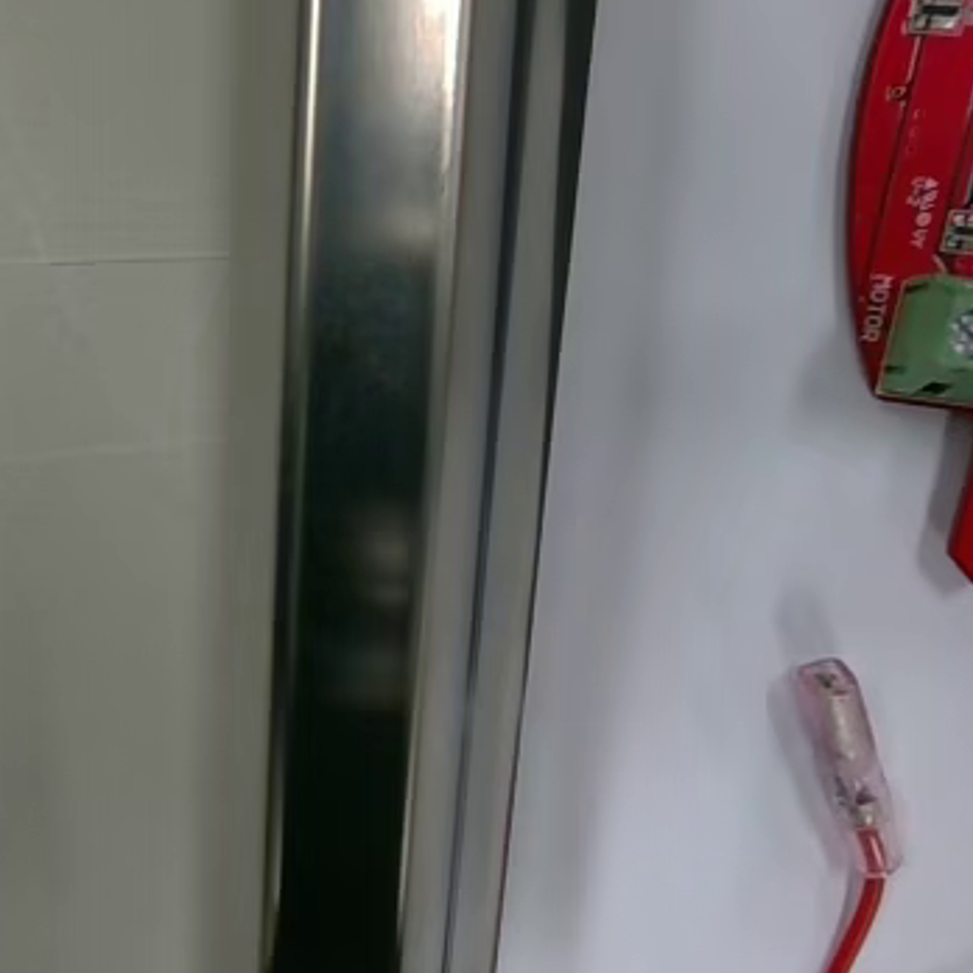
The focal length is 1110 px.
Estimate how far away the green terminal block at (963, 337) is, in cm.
9.2
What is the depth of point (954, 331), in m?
0.096
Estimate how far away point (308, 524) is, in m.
0.081
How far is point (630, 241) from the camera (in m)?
0.102
